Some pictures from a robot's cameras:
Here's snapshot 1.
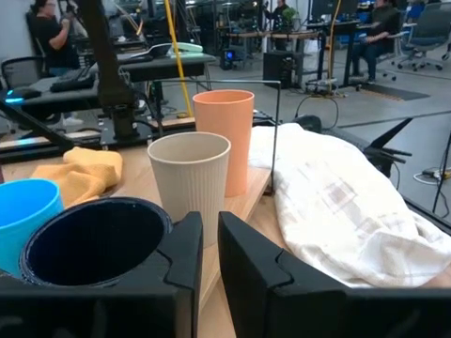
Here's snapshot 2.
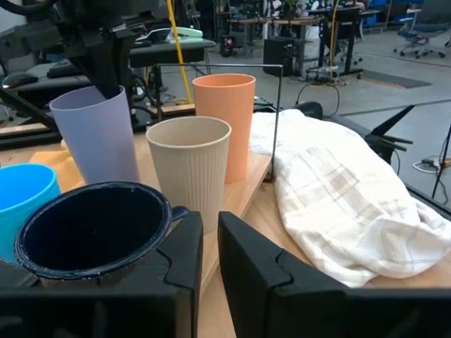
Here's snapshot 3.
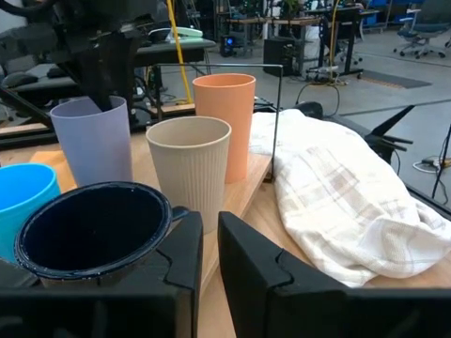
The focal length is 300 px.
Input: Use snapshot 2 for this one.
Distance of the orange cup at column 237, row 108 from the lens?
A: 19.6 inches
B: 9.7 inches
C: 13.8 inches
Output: C
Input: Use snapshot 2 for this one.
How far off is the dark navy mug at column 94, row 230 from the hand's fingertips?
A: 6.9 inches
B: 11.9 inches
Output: A
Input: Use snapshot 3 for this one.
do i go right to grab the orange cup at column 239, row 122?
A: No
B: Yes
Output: B
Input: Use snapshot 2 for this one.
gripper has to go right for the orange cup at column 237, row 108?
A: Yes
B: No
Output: A
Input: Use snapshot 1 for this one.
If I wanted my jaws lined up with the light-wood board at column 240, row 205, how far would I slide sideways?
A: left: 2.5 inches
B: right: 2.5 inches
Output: B
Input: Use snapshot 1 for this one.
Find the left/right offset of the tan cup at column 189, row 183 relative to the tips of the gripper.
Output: left: 0.3 inches
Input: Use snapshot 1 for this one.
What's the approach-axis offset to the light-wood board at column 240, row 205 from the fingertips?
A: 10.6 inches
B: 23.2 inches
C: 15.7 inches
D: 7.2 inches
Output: A
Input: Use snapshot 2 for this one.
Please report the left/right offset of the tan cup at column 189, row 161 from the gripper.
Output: left: 0.3 inches
